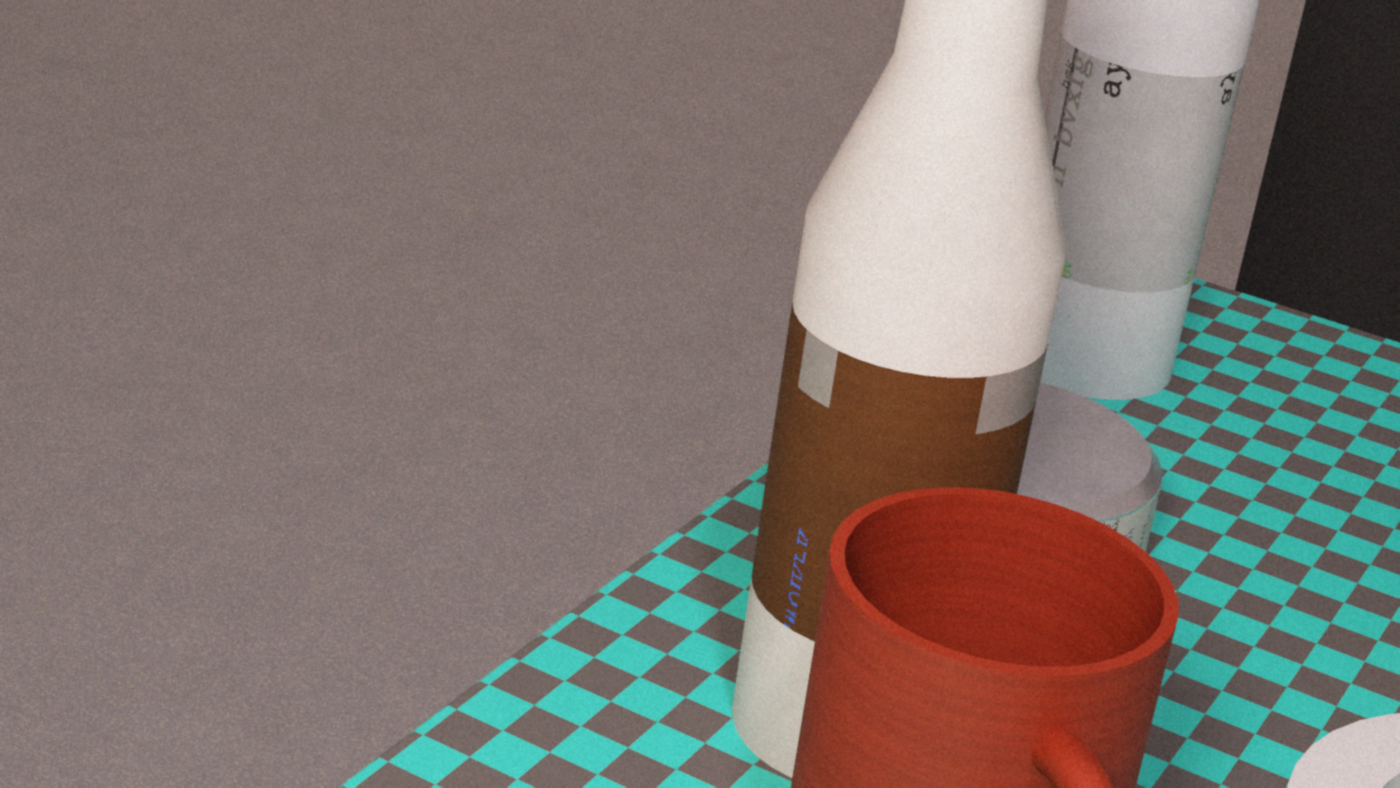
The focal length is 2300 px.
which is deeper the surface at (x=954, y=619) or the surface at (x=164, y=63) the surface at (x=164, y=63)
how far away is the surface at (x=1237, y=114) from the camera in this shot approximately 3.96 meters
From where this photo was taken, how far away is the surface at (x=755, y=291)? approximately 3.07 meters
Looking at this photo, what's the depth of the surface at (x=884, y=543)? approximately 0.50 meters
Depth reading at the surface at (x=1097, y=300)? approximately 0.76 meters
Compute the depth of the surface at (x=254, y=494) in camera coordinates. approximately 2.45 meters
